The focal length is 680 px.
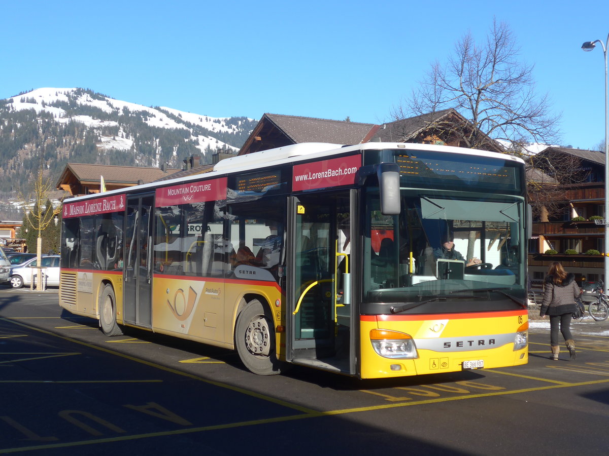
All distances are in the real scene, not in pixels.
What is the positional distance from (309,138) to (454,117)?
30.3ft

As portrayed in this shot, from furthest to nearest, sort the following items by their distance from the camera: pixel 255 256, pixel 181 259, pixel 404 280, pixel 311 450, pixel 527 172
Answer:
1. pixel 527 172
2. pixel 181 259
3. pixel 255 256
4. pixel 404 280
5. pixel 311 450

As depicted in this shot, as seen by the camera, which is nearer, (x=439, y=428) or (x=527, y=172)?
(x=439, y=428)

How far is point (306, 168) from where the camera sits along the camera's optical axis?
911cm

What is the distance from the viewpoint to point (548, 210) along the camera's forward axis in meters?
35.4

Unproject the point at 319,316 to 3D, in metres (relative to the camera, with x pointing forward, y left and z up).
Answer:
(9.02, -0.20, -1.17)

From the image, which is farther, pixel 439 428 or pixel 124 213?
pixel 124 213

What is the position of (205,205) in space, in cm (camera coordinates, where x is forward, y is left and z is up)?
(1114, 161, 37)

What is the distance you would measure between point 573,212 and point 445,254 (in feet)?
152

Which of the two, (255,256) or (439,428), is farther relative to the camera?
(255,256)

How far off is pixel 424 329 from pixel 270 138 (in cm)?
2916

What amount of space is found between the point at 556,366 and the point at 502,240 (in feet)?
13.0

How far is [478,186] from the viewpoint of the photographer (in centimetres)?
842

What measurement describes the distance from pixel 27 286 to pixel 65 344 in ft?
76.9

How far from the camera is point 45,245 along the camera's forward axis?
77562mm

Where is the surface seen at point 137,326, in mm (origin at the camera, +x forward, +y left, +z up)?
(13203, 3227, -1895)

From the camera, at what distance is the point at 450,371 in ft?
26.4

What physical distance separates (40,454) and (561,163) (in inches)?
997

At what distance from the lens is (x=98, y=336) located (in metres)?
14.6

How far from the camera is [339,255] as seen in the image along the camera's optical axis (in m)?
8.95

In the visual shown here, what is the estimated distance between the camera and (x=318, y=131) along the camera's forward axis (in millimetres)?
35500

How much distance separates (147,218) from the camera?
13125mm

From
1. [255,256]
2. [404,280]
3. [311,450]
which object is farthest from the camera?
[255,256]
